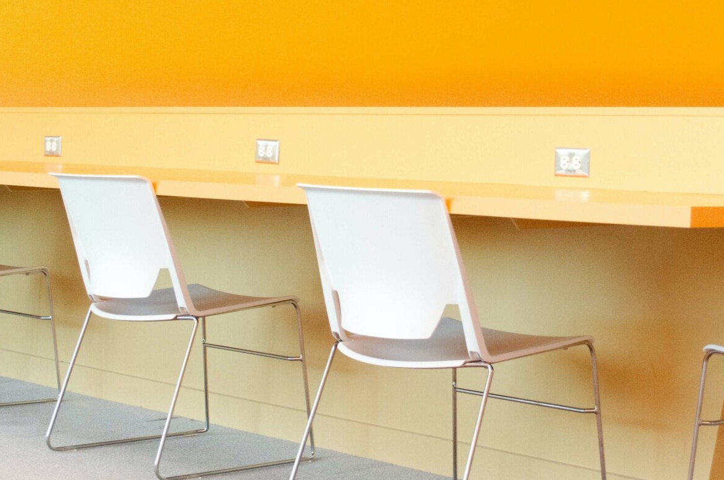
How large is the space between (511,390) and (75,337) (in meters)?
1.73

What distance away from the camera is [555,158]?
287 centimetres

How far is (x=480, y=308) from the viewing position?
9.72ft

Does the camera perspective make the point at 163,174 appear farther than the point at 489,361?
Yes

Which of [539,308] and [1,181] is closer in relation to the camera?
[539,308]

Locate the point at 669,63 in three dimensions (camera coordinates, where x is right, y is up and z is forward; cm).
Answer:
(142, 81, 577)

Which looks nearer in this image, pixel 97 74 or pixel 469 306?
pixel 469 306

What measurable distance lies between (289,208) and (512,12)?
258 centimetres

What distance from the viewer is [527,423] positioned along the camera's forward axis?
9.39 feet

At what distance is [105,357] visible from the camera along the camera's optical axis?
13.0 feet

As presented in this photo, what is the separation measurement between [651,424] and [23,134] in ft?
8.48

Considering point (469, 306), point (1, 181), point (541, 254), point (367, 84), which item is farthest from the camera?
point (367, 84)

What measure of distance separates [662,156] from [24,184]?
1.70 metres

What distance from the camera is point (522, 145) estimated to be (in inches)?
116

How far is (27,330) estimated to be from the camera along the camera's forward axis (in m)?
4.21

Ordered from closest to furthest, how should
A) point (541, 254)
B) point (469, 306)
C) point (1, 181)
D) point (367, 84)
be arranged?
1. point (469, 306)
2. point (541, 254)
3. point (1, 181)
4. point (367, 84)

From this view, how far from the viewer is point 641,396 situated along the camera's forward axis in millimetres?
2666

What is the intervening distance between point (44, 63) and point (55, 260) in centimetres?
180

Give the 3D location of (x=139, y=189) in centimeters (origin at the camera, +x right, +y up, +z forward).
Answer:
(-50, 11, 282)

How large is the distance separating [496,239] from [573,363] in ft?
1.15

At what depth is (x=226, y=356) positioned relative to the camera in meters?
3.59

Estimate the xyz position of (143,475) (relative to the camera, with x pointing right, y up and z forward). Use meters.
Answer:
(-0.52, -0.56, 2.98)

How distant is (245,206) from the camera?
3.56 metres
